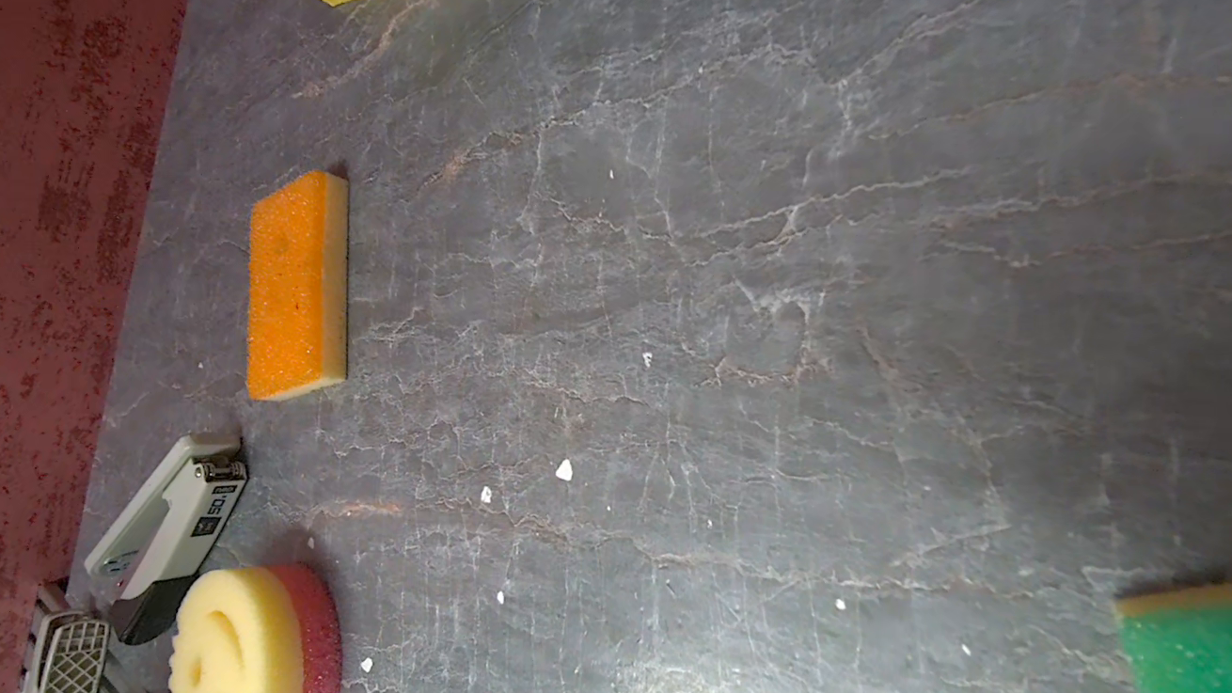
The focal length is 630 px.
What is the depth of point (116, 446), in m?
0.52
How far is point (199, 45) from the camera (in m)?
0.51
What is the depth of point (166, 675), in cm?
43.2
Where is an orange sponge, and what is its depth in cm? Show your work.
Position in the image: (298, 218)
Opposite edges: (296, 395), (297, 179)
Apparent span = sqrt((297 - 296)^2 + (395 - 179)^2) = 216 px
Actual span ≈ 12.0 cm
Distance = focal length * actual span / apparent span = 630 * 12.0 / 216 = 35.0 cm
